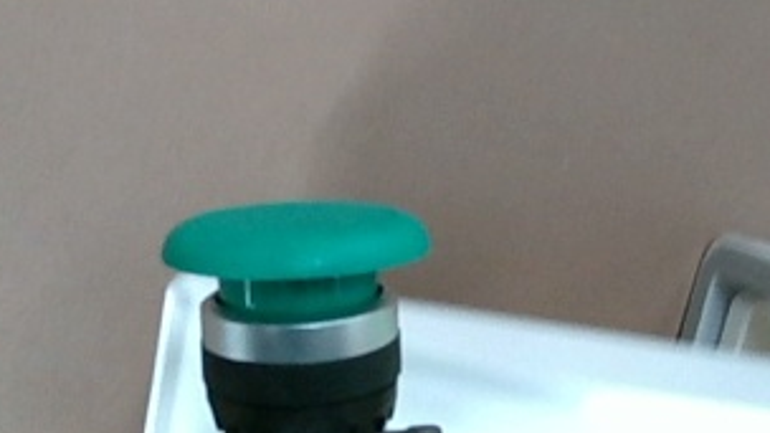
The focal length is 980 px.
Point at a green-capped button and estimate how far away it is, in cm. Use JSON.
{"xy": [297, 262], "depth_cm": 13.3}
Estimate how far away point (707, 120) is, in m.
0.31
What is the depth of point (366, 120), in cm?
30.5
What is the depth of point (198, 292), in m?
0.26
